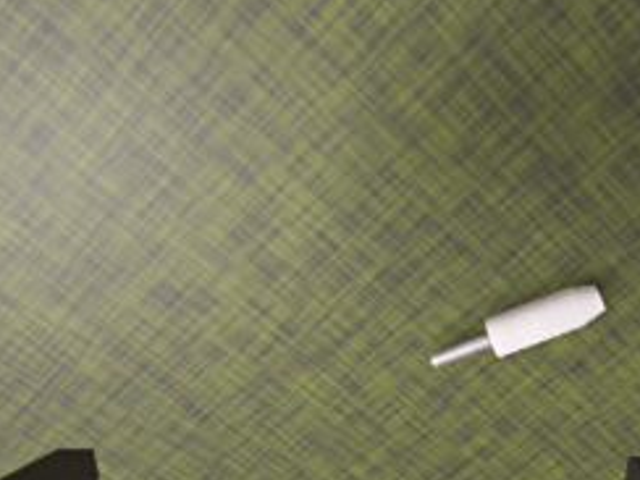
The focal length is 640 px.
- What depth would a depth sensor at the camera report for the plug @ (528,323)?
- Around 6.4 inches
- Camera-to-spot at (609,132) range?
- Around 5.8 inches
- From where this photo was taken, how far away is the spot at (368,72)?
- Around 6.0 inches
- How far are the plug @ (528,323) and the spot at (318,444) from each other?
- Around 3.0 inches
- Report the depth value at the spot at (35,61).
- Around 6.5 inches
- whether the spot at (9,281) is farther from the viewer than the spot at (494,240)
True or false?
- True
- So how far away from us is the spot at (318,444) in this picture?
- Around 7.8 inches
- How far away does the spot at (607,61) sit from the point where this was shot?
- Around 5.6 inches
